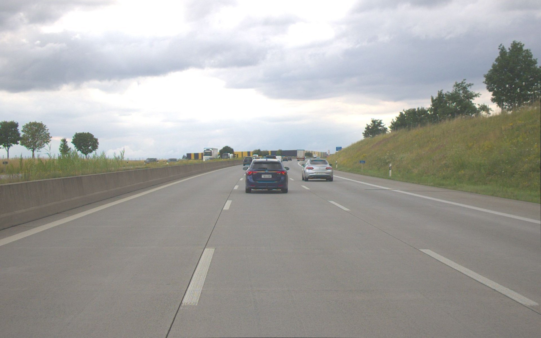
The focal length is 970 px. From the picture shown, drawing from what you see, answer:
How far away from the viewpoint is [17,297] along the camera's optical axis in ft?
33.8

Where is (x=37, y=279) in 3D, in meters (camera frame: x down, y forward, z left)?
(1.38, 11.75, 2.81)

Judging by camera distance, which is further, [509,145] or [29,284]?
[509,145]

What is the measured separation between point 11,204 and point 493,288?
1223cm

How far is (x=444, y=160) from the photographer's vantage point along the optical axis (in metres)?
74.2

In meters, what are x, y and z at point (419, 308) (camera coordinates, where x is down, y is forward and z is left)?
(1.42, 9.69, -1.51)

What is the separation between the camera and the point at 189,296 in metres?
10.4

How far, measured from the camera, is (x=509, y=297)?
10387 millimetres

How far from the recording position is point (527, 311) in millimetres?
9513

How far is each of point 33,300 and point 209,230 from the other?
954 centimetres

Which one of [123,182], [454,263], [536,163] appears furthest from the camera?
[536,163]

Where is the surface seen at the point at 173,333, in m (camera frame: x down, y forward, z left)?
(1.43, 8.28, 0.81)

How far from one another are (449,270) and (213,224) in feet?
30.0

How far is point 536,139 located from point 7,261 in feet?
167

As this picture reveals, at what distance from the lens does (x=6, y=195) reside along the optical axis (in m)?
20.0

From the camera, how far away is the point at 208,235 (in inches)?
730

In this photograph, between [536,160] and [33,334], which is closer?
[33,334]

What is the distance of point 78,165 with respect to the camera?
31.5 metres

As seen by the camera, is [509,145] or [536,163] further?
[509,145]

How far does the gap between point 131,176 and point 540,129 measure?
3304 centimetres

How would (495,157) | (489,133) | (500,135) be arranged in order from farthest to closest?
(489,133), (500,135), (495,157)

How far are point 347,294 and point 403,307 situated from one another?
3.14ft

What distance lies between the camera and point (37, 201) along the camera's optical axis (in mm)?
22689
